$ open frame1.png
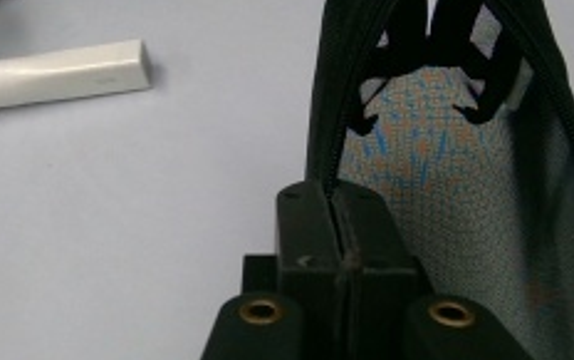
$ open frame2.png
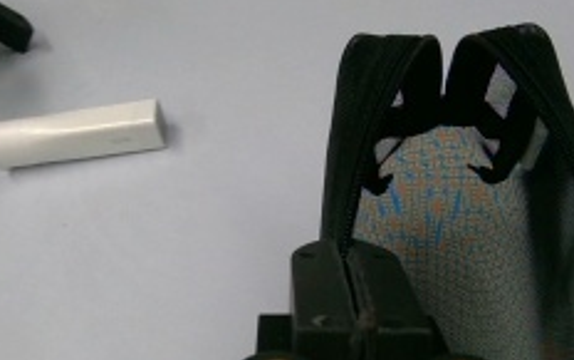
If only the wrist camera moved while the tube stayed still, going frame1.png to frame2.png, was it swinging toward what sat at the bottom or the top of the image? The top.
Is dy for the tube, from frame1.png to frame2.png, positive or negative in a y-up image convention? Negative.
